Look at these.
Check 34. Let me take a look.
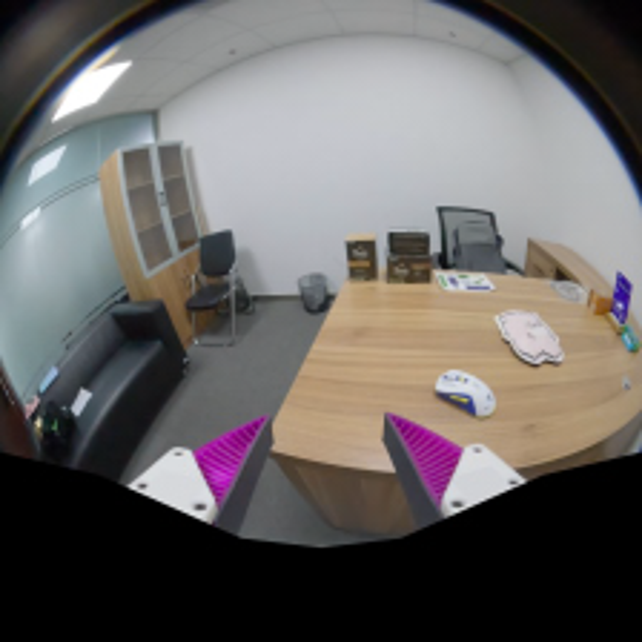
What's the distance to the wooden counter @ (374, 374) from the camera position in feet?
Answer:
Approximately 1.6 feet
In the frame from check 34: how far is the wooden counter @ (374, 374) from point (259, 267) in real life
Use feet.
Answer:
Approximately 6.9 feet
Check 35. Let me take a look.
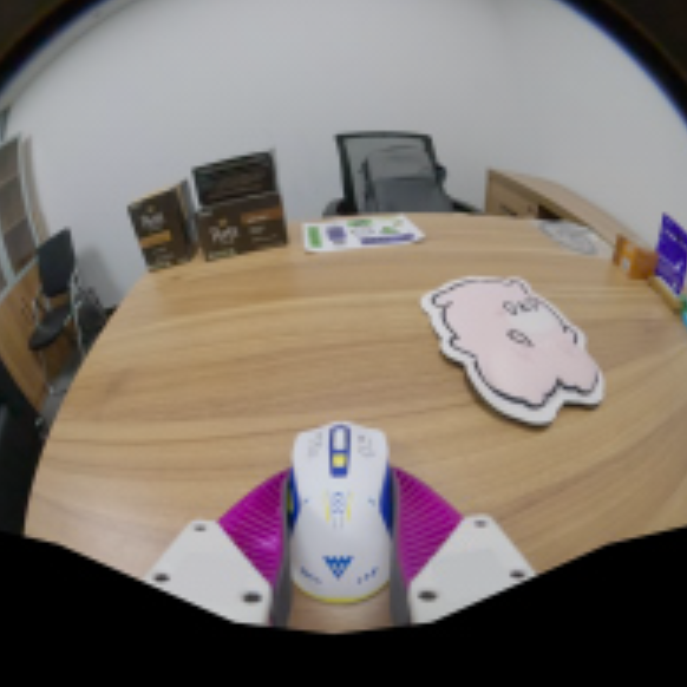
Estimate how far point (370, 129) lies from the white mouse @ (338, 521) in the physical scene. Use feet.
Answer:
Approximately 5.6 feet
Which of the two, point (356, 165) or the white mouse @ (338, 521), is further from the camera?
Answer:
Point (356, 165)
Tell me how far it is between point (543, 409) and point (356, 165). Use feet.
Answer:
Approximately 4.0 feet
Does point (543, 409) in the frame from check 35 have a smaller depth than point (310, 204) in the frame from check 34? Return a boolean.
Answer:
True
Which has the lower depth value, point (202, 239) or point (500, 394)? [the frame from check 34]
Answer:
Point (500, 394)
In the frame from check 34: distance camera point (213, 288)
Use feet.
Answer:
Approximately 6.9 feet
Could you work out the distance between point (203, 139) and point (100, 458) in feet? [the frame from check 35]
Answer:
Approximately 5.5 feet
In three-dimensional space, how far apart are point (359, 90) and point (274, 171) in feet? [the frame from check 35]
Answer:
Approximately 4.2 feet
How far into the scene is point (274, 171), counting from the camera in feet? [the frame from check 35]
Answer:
Approximately 1.4 feet
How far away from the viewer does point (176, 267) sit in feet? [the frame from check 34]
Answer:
Approximately 6.0 feet
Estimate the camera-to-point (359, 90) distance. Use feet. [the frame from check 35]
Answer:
Approximately 3.8 feet
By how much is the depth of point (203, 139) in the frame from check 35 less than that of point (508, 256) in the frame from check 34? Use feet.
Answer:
1.1 feet
